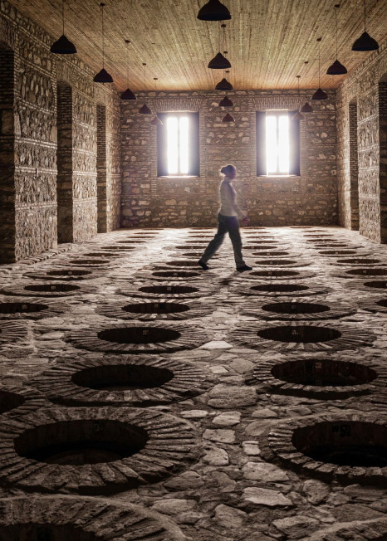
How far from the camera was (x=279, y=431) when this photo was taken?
9.95ft

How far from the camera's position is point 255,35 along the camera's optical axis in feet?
40.5

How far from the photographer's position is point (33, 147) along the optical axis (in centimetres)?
1132

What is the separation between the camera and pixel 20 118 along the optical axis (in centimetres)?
1064

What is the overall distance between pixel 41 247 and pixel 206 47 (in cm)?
581

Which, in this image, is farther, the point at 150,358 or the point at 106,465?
the point at 150,358

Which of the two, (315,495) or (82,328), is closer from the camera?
(315,495)

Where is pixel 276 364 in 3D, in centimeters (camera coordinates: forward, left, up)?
(417, -57, -64)

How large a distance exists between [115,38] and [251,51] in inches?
130

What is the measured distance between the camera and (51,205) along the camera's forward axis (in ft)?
40.8

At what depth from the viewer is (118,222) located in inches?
769

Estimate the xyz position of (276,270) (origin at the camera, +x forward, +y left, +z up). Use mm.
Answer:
(8919, -1207, 9)

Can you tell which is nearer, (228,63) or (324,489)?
(324,489)

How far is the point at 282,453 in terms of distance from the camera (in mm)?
2792

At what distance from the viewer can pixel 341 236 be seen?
15054 mm

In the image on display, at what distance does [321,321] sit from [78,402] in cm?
263

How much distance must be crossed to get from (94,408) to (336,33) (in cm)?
1096

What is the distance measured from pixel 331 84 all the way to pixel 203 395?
646 inches

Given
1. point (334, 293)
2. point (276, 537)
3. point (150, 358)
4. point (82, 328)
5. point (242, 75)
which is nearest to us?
point (276, 537)

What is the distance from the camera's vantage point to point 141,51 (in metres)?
13.7

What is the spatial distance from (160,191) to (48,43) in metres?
8.10

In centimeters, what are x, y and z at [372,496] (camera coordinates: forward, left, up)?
(240, -69, -87)

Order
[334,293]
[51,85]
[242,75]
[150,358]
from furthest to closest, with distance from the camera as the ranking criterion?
[242,75]
[51,85]
[334,293]
[150,358]
